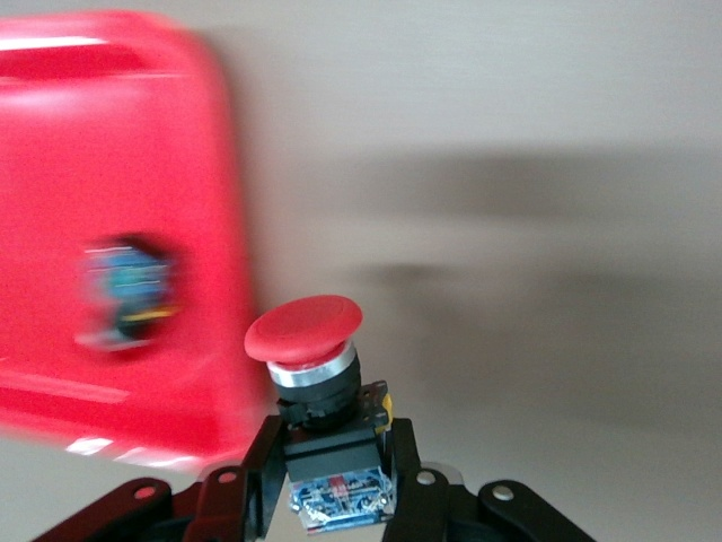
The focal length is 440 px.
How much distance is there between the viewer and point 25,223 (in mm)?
285

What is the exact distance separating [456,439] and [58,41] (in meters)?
0.298

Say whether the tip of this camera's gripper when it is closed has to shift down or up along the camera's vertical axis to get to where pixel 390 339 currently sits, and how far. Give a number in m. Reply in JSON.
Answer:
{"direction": "up", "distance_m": 0.026}

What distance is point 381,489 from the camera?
0.150m

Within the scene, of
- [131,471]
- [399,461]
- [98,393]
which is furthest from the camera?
[131,471]

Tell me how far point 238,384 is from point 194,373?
2.19 inches

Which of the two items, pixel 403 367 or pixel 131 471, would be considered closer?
pixel 403 367

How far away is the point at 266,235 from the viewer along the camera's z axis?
24.4 centimetres

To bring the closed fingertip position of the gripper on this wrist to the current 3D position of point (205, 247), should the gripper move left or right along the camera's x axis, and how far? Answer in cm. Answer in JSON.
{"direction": "left", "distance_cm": 8.3}

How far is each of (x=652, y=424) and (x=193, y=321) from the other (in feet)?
0.881

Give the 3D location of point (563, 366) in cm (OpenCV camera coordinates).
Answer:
(10.4, 4.7, 22.8)

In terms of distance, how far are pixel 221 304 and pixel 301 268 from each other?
48 mm

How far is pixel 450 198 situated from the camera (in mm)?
213

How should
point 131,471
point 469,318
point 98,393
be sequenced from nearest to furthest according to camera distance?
point 469,318, point 98,393, point 131,471

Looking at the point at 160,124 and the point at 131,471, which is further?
the point at 131,471

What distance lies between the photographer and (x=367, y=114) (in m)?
0.208

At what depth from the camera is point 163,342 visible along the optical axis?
291 millimetres

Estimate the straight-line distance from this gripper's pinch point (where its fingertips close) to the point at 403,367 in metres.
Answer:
0.095

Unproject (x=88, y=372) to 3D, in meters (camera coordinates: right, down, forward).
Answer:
(-0.204, 0.071, 0.320)

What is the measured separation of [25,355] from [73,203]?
14.6cm

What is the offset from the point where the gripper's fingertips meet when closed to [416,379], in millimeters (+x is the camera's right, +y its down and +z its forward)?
(41, -2, 90)

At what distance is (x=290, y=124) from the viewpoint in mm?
219

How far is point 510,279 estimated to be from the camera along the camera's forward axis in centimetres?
21.9

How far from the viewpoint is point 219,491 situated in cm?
11.0

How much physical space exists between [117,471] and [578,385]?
0.355 meters

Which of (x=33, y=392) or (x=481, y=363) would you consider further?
(x=33, y=392)

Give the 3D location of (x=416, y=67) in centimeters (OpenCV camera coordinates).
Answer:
(2.4, -9.4, 19.6)
